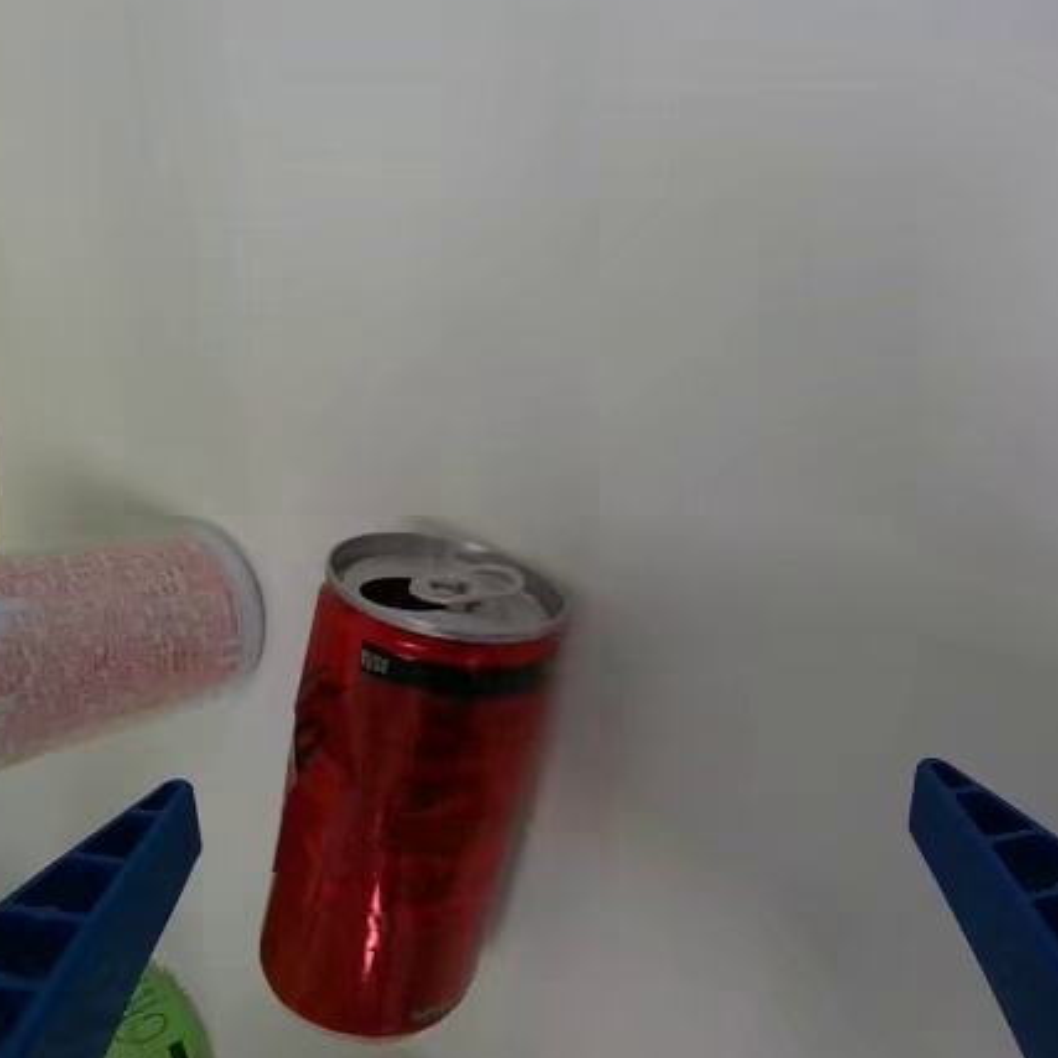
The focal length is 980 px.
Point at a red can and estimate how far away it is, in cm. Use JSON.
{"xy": [422, 709], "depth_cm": 18.4}
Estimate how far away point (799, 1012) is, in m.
0.20
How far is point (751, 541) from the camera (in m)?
0.20
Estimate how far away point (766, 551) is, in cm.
19.8
